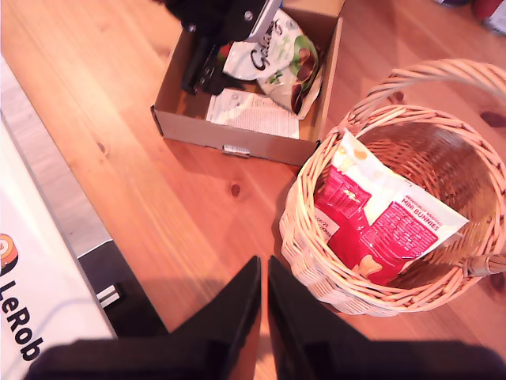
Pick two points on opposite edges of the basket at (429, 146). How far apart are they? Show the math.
Physical span ≈ 19.3 cm
Edges: (392, 71), (392, 315)
Apparent span = 315 − 71 = 244 px
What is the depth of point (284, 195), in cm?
44.6
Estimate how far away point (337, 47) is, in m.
0.456
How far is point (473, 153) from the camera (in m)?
0.346
